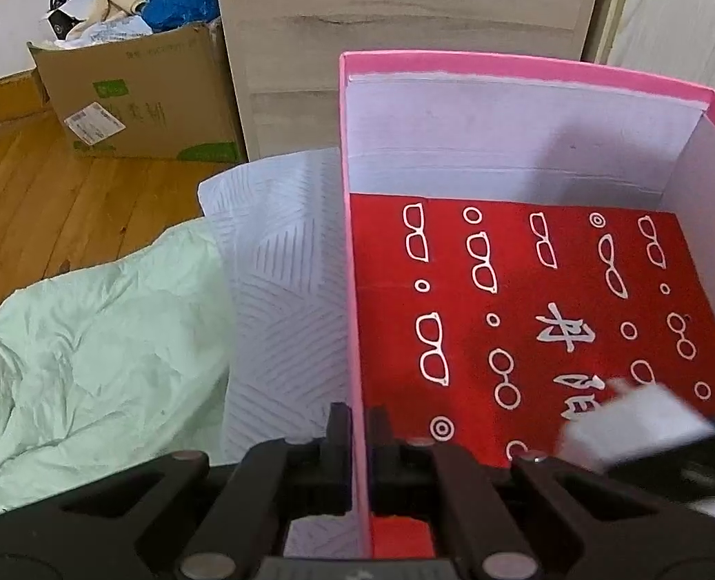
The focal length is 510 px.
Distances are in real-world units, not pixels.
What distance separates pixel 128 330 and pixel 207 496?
610 millimetres

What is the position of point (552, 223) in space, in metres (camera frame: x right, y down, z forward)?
(0.106, -0.036, 0.265)

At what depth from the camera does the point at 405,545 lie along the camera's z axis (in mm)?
169

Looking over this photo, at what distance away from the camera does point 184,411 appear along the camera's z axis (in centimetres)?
56.8

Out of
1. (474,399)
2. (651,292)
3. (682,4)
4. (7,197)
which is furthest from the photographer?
(7,197)

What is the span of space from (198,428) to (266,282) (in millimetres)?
382

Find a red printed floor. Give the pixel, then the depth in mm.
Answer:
[543, 313], 233 mm

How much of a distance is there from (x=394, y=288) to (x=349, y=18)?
45.1 centimetres

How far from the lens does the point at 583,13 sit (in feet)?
1.707

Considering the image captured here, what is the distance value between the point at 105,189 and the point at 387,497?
2.898 ft

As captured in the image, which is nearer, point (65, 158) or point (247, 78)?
point (247, 78)

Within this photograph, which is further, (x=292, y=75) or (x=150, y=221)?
(x=150, y=221)

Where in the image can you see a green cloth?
(87,355)

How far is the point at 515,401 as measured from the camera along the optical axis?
0.208 m

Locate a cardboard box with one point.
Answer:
(142, 93)

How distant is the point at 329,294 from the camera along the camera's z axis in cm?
23.1

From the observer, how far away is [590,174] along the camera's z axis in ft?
0.872

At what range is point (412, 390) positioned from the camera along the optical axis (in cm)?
20.8

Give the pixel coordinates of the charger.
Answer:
[633,423]

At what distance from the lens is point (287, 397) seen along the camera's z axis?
209mm

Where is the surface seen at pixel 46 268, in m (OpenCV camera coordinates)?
(-0.504, -0.036, 0.728)

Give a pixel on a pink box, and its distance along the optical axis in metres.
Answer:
(528, 69), 0.219 metres
